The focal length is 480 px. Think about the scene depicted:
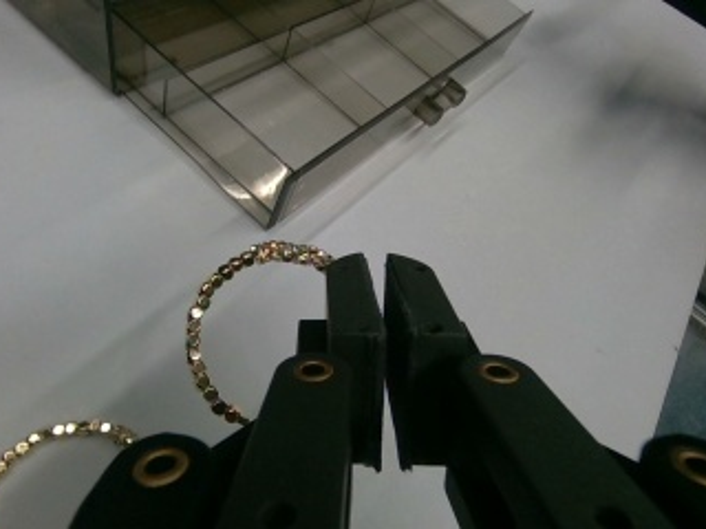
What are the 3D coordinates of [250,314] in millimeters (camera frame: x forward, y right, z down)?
(163, -35, 17)

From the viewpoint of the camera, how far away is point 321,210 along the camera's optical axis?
0.198 metres

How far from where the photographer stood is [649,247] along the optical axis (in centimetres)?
26.0

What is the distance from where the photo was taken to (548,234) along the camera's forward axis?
0.238 metres

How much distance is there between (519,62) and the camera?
12.61 inches

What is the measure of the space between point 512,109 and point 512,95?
14mm

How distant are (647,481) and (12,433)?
0.143 meters

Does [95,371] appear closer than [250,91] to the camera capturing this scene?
Yes

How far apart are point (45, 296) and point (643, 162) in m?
0.327

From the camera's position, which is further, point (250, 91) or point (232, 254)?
point (250, 91)

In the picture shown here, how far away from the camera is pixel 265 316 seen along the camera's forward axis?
16.5cm

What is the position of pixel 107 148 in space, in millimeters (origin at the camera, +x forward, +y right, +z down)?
(178, -94, -44)

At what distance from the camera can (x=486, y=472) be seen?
6.6cm

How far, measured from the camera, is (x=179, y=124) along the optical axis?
18.7 cm

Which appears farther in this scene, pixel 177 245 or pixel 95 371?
pixel 177 245

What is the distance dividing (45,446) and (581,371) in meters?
0.191

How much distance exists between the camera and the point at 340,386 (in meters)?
0.064

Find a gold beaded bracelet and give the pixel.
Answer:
[219,331]
